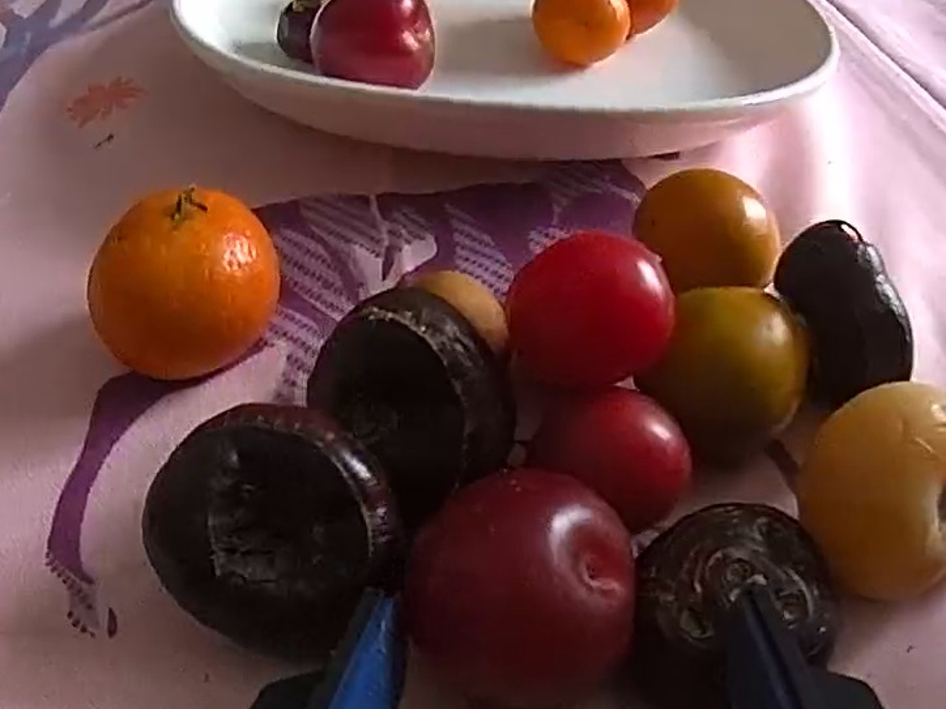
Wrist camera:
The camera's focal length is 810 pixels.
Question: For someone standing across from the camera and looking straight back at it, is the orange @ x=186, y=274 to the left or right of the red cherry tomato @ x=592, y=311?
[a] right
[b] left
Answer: a

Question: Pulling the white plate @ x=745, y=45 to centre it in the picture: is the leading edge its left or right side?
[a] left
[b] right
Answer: a

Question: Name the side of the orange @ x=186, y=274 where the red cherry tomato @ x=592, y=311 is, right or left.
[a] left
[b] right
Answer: b

